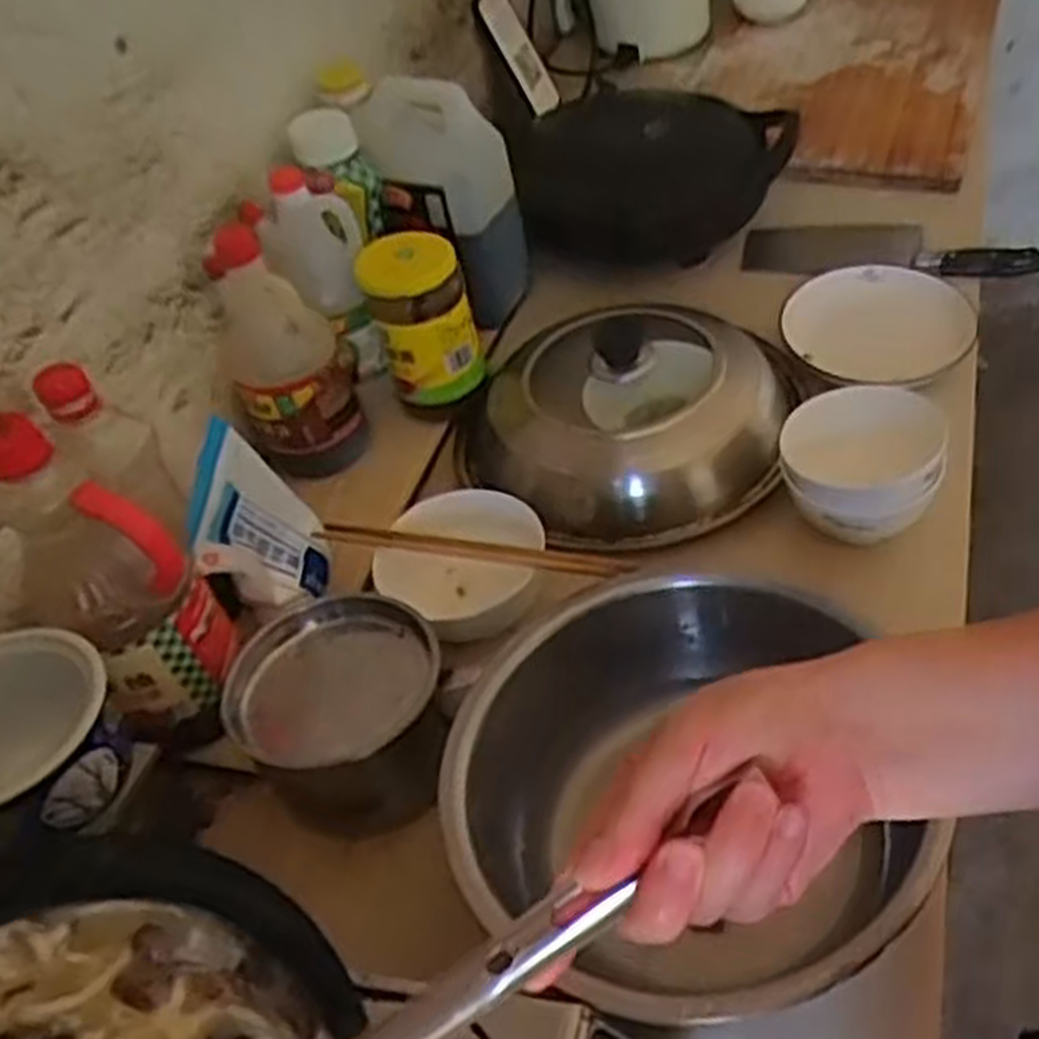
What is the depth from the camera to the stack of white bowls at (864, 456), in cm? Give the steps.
Edges: (780, 464), (946, 464)
Physical size across the line of sight ≈ 12.8 cm
Apparent size = 946 - 780 = 166 px
Focal length ≈ 1070 px
Distance = focal length · physical size / apparent size = 1070 · 12.8 / 166 = 82.5 cm
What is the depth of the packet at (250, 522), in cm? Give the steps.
Edges: (198, 456), (326, 592)
Physical size across the line of sight ≈ 13.8 cm
Apparent size = √((326 - 198)² + (592 - 456)²) = 187 px
Distance = focal length · physical size / apparent size = 1070 · 13.8 / 187 = 79.0 cm
